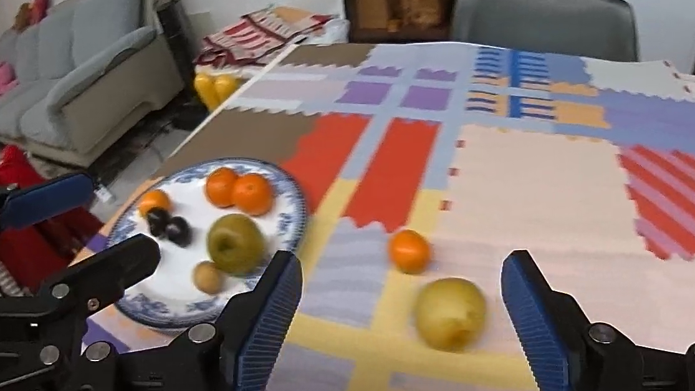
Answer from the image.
- Splitting the image down the middle and listing items per half, on which half's list, left or right, does the green apple appear?
- left
- If a loop walks image rows from top to bottom, which of the yellow pear or the lone mandarin located at (409, 251) does it hit first?
- the lone mandarin
- Is the strip of image to the left of the green apple narrower than the strip to its right?
- yes
- With image rows numbered from the top starting at zero, is the row number of the yellow pear smaller than that of the green apple?
- no
- If you stuck a marker halfway between the lone mandarin located at (409, 251) and the small brown fruit located at (207, 276), which side of the marker would the small brown fruit located at (207, 276) be on, left or right?
- left
- Horizontally speaking, is the lone mandarin located at (409, 251) between the small brown fruit located at (207, 276) and the right edge of the image?
- yes
